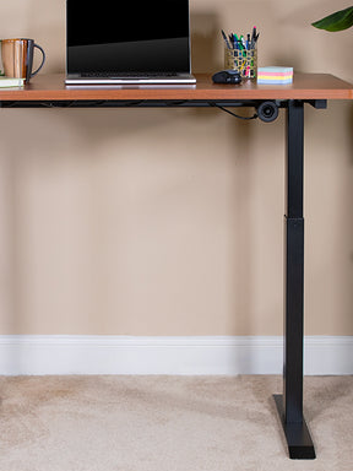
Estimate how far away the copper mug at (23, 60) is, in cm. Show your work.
Opposite edges: (1, 58), (46, 58)
Actual size ≈ 13.5 cm
Size in the image = 46 - 1 = 45 px
Focal length ≈ 890 px
Depth = focal length × actual size / size in the image = 890 × 13.5 / 45 = 267.0 cm
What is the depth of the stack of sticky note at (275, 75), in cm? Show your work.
Opposite edges: (256, 75), (293, 75)
Actual size ≈ 10.7 cm
Size in the image = 293 - 256 = 37 px
Depth = focal length × actual size / size in the image = 890 × 10.7 / 37 = 257.4 cm
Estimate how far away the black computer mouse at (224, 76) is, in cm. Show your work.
Opposite edges: (211, 77), (241, 77)
Actual size ≈ 8.6 cm
Size in the image = 241 - 211 = 30 px
Depth = focal length × actual size / size in the image = 890 × 8.6 / 30 = 255.1 cm
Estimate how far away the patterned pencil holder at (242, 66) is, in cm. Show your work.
Opposite edges: (224, 63), (257, 63)
Actual size ≈ 10.2 cm
Size in the image = 257 - 224 = 33 px
Depth = focal length × actual size / size in the image = 890 × 10.2 / 33 = 275.1 cm
